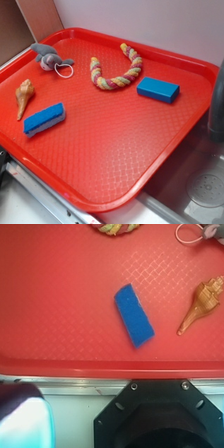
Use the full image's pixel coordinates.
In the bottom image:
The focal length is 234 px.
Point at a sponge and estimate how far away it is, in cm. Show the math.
Pixel: (134, 315)
Endpoints: (119, 290), (145, 341)
Size in the image = √((145 - 119)² + (341 - 290)²) = 57 px
True size ≈ 6.7 cm
Depth = focal length × true size / size in the image = 234 × 6.7 / 57 = 27.5 cm
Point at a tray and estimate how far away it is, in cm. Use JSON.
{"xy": [61, 336], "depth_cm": 28.5}
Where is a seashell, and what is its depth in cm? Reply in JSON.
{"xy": [203, 304], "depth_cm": 27.5}
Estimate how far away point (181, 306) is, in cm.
28.9
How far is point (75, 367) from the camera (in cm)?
27.3
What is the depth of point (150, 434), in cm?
19.3
